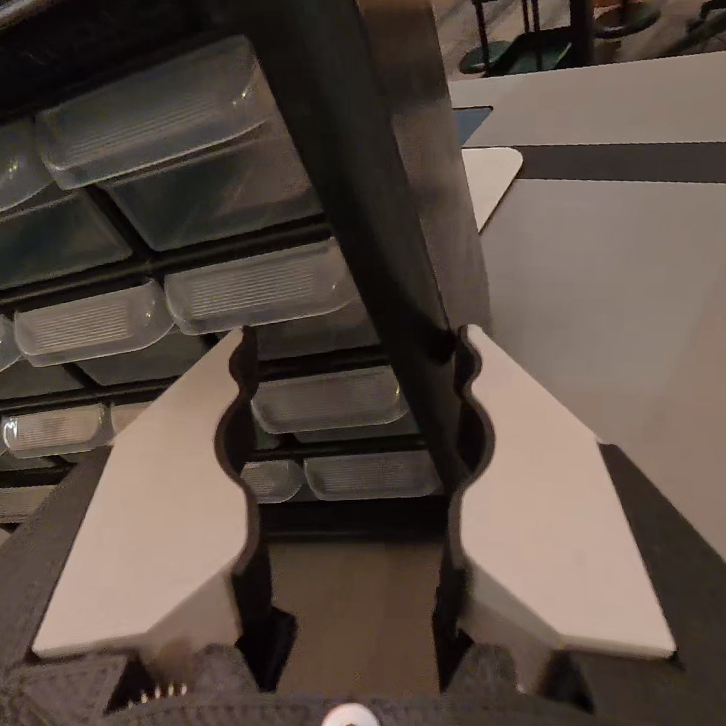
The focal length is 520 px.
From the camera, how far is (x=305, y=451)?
0.198 m

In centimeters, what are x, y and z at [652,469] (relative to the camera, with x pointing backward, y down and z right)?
(-21.9, 4.6, 12.2)

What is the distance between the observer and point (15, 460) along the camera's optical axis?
9.34 inches

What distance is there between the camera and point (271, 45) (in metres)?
0.089

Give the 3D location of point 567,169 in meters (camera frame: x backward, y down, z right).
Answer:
(-0.392, -0.142, 0.151)

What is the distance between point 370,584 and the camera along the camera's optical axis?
225 mm

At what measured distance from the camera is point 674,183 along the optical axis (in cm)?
34.2

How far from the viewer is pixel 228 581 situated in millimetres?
67

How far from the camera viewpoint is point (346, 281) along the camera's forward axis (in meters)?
0.126

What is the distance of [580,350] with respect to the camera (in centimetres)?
27.4

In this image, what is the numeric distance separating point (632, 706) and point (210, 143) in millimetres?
109

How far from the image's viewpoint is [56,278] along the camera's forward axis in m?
0.151

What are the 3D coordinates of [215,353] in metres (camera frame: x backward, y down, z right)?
(-0.117, -0.002, -0.034)
